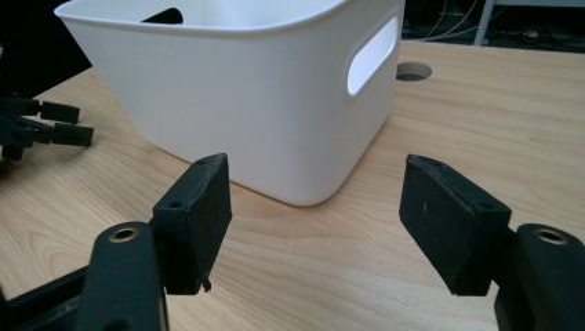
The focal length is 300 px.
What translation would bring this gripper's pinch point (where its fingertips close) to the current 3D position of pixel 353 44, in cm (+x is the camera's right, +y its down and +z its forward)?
(2.7, -7.8, 5.9)

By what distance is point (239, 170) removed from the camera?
24.1 cm

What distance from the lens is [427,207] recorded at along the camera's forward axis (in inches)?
3.45

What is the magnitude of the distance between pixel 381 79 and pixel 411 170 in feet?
0.535

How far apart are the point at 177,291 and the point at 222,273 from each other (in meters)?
0.150

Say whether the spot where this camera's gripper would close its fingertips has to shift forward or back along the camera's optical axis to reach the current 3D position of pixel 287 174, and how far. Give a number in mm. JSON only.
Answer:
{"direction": "forward", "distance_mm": 96}

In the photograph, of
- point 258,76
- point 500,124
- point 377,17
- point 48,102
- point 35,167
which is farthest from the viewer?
point 48,102

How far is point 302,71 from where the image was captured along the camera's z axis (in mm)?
152

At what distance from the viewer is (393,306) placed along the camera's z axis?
182 millimetres

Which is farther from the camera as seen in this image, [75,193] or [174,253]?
[75,193]

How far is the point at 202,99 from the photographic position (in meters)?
0.198

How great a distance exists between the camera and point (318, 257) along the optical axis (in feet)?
0.702

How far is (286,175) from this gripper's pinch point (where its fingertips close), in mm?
99

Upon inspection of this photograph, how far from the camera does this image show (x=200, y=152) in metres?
0.261

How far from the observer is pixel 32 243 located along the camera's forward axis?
0.267 meters

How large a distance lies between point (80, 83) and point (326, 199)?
1.654 ft

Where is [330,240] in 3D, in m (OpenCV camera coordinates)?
(0.029, 0.055, 0.222)

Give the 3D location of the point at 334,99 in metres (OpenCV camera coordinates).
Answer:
(0.026, -0.039, 0.177)

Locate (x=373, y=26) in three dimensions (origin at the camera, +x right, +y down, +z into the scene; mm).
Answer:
(51, -87, 186)

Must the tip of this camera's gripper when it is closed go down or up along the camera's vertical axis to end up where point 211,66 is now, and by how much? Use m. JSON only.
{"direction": "up", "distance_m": 0.064}

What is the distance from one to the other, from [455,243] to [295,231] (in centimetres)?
16.5

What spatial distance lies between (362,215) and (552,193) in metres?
0.140

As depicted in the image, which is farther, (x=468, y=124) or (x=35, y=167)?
(x=35, y=167)

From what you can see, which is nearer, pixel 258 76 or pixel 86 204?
pixel 258 76

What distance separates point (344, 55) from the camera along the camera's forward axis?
16.6 centimetres

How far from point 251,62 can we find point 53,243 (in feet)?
0.829

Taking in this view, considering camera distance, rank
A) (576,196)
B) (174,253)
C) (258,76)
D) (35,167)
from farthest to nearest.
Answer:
(35,167) > (576,196) > (258,76) > (174,253)
